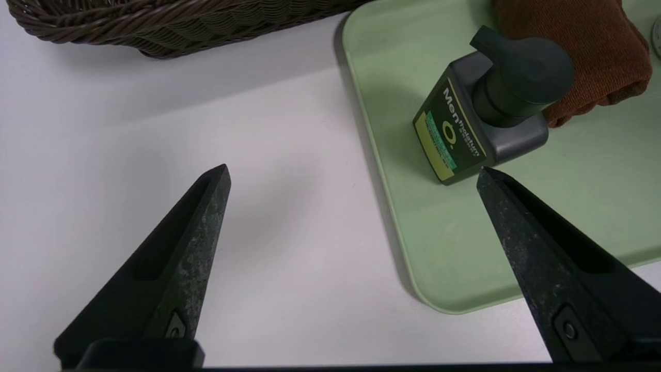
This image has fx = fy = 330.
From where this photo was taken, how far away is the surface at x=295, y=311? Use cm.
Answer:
Close to 26.7 cm.
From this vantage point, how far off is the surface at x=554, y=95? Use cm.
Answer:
That's 14.2 cm.
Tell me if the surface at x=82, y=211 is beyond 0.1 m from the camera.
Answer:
Yep
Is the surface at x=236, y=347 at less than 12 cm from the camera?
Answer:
Nope
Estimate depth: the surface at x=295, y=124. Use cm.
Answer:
Depth: 29.0 cm.
